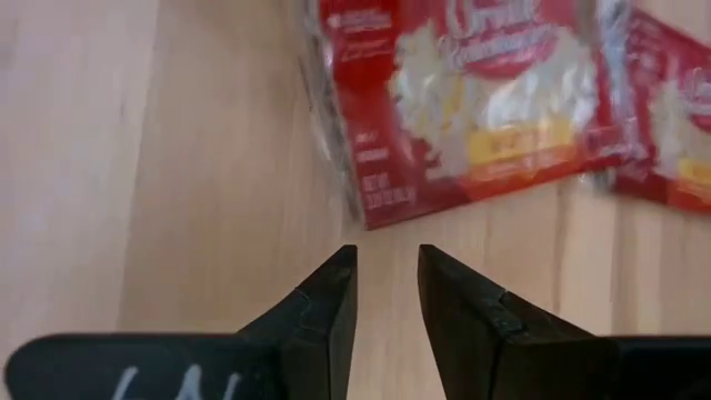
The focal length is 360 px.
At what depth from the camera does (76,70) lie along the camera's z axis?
0.106 meters

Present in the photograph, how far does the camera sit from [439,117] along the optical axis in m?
0.144

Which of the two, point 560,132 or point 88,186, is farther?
point 560,132

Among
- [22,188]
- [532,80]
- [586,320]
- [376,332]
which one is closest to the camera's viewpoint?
[22,188]

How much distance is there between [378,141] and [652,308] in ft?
0.661

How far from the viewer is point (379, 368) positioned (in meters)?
0.141

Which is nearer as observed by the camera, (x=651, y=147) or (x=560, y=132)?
(x=560, y=132)

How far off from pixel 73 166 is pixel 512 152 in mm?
161

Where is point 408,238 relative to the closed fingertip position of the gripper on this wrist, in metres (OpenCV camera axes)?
(0.010, -0.005, 0.038)

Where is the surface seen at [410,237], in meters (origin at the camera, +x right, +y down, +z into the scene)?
(0.021, 0.014, 0.148)

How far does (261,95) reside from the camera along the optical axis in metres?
0.127

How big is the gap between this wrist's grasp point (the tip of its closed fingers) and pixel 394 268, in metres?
0.036

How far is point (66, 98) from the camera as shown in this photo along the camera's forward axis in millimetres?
105

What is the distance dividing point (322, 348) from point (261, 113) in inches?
3.68

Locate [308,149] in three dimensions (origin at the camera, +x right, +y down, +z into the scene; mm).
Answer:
(-18, -20, 133)

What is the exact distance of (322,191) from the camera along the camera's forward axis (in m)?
0.134

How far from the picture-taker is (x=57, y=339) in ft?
0.116

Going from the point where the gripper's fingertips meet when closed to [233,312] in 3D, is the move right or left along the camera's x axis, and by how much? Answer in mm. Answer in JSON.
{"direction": "left", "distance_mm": 52}

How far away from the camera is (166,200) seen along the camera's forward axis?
4.49 inches

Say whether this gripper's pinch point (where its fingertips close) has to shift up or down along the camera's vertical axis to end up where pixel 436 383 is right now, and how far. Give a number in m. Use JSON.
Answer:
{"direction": "down", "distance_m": 0.057}

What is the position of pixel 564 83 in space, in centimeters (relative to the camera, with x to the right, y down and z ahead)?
(9.9, -5.8, 17.1)

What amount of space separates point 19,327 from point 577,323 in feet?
0.742

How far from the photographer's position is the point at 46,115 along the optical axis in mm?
103

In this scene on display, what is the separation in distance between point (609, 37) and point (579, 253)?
0.386 ft

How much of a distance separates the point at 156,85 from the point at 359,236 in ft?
0.283

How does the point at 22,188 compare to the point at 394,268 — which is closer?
the point at 22,188

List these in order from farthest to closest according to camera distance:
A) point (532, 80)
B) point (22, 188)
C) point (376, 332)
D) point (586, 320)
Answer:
point (586, 320)
point (532, 80)
point (376, 332)
point (22, 188)
